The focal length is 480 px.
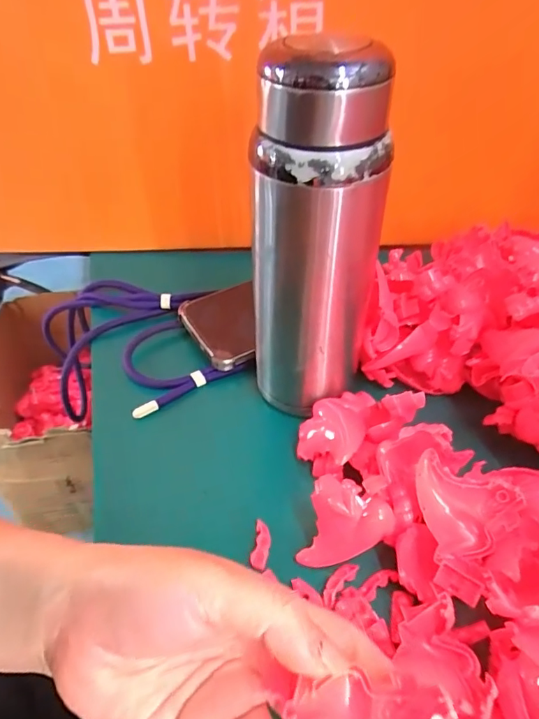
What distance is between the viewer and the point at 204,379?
399 mm

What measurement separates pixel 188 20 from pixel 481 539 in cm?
45.1

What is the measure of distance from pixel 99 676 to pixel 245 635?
0.216 ft

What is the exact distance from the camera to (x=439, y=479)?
11.19 inches

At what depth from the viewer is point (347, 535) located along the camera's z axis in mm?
282

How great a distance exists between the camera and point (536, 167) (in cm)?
56.0

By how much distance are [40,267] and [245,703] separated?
1038mm

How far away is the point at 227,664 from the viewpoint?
20.4 cm

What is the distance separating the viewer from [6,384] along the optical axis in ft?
3.659

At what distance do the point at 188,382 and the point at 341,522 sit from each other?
176mm

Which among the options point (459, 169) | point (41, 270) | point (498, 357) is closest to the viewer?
point (498, 357)

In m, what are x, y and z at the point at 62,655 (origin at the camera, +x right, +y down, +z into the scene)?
(-0.083, 0.119, 0.192)

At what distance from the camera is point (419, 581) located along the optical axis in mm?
275

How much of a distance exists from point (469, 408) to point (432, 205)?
0.302m

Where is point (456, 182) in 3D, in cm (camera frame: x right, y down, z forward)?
(22.1, -20.9, 56.5)

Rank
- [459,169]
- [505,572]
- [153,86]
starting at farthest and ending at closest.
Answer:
1. [459,169]
2. [153,86]
3. [505,572]

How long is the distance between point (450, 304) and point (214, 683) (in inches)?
10.98

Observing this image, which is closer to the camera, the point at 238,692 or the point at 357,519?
the point at 238,692

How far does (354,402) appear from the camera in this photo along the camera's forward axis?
35.1cm

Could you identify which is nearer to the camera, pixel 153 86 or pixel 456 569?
pixel 456 569

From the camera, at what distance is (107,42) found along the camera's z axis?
401mm

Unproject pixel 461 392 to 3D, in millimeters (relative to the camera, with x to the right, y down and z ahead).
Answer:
(156, 27, 388)

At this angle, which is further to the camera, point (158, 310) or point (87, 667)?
point (158, 310)
